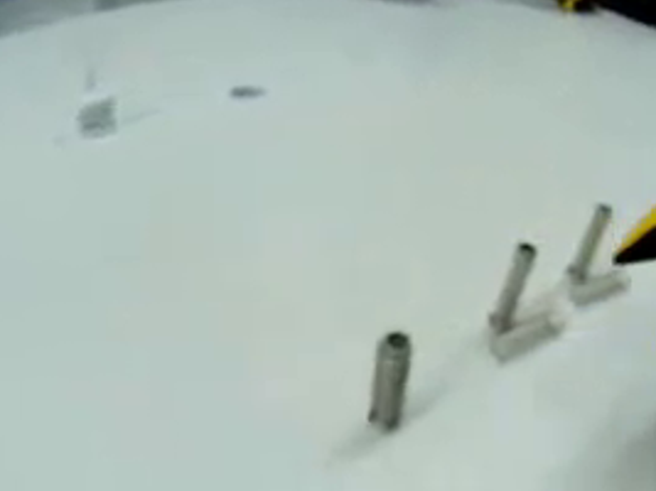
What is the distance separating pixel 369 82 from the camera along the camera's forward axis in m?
0.608

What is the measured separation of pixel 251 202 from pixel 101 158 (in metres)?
0.163

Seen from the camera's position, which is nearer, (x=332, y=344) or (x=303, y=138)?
(x=332, y=344)

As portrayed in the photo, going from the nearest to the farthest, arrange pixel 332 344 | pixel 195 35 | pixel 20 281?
pixel 332 344
pixel 20 281
pixel 195 35

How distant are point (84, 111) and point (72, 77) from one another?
0.715 ft

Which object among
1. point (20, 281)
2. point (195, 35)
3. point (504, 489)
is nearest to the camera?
point (504, 489)

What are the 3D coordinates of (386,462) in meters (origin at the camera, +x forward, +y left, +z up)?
(0.227, -0.024, -0.101)

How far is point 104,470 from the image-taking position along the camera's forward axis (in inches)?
8.51

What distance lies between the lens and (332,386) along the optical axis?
26.2 cm

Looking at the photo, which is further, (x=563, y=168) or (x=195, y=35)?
(x=195, y=35)

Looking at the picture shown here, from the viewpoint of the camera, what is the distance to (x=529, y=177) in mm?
451

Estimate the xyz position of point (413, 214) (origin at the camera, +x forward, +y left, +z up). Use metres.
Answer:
(0.390, -0.064, 0.023)

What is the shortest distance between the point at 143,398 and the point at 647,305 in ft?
1.086

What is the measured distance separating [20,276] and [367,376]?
0.245 meters

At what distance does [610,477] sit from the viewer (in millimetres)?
214

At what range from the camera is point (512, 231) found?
14.94 inches

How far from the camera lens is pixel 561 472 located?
0.218m

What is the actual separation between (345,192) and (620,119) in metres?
0.453

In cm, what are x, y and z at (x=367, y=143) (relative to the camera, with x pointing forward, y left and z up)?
(47.9, -3.4, 9.4)

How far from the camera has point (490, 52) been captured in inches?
30.98

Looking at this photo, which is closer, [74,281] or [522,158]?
[74,281]

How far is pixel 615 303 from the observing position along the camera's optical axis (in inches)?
12.55

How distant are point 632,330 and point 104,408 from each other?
0.323m
